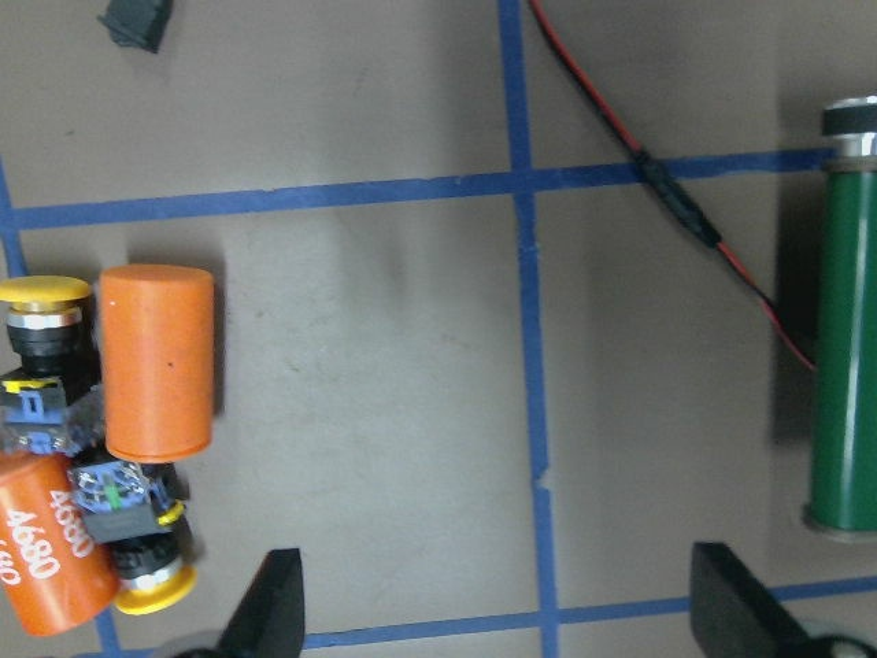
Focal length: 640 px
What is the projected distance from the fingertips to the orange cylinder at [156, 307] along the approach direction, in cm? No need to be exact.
11 centimeters.
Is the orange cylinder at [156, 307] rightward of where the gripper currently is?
No.
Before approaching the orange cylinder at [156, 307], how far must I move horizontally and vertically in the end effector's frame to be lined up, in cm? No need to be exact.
13 centimeters to the left, then 6 centimeters up.
